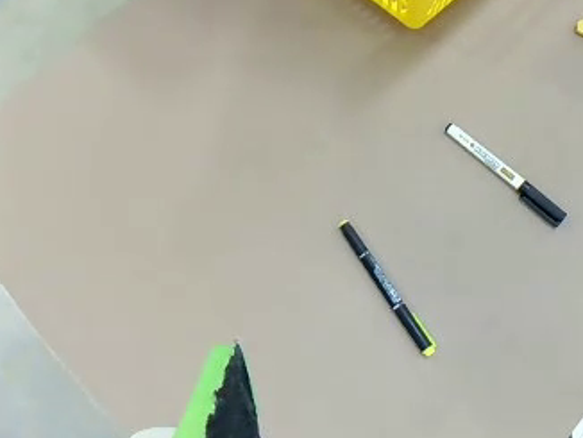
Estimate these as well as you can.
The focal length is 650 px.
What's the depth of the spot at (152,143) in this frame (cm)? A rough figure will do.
Somewhere near 59 cm.
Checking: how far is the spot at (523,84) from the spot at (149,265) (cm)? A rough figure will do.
Estimated: 39 cm.
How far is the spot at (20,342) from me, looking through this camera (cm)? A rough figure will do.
About 141 cm from the camera.
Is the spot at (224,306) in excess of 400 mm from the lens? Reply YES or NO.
YES.
